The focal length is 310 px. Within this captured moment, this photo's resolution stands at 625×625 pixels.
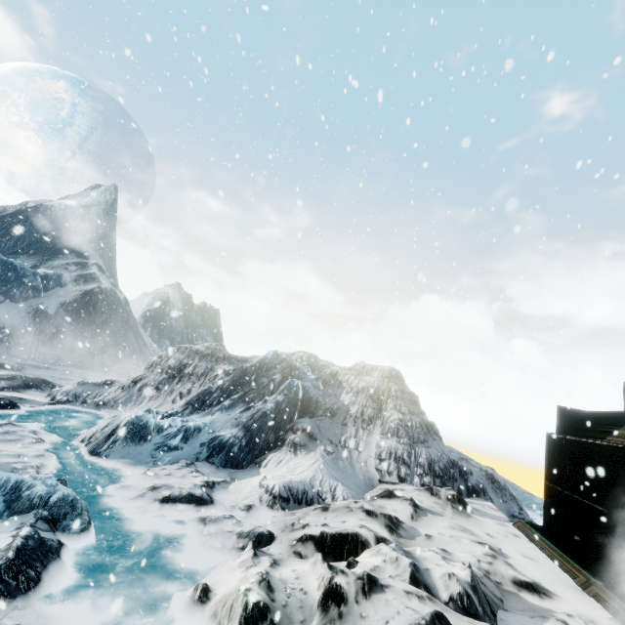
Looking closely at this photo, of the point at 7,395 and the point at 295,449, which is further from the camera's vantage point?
the point at 7,395

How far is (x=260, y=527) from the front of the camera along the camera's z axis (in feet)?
23.6

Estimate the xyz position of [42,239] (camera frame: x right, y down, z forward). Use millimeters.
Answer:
(-42096, -11342, 48719)

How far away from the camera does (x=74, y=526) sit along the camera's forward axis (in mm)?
5910

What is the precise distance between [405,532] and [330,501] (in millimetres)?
2958

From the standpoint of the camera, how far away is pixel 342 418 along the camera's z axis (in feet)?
49.0

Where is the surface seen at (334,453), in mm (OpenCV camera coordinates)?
(893, 5736, 12703)

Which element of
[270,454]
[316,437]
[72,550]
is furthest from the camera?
[316,437]

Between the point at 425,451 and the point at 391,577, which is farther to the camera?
the point at 425,451

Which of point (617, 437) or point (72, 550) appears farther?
point (617, 437)

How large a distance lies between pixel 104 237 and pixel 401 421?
6462cm

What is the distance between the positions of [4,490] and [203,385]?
44.2ft

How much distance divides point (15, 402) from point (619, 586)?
21.3 m

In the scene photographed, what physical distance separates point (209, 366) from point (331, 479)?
1263 centimetres

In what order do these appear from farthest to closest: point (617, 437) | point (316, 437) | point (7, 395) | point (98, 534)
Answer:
1. point (7, 395)
2. point (316, 437)
3. point (617, 437)
4. point (98, 534)

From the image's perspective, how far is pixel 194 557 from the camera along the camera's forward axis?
6215 mm

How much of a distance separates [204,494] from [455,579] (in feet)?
21.0

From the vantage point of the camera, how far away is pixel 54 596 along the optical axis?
15.0 feet

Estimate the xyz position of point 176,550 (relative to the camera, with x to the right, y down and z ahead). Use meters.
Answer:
(-2.79, 4.87, 6.40)

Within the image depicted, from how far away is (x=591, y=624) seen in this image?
4984 mm

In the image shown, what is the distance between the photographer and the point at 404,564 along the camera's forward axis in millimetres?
5234

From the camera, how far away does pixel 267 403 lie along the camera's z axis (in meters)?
14.4

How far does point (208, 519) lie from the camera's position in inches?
291
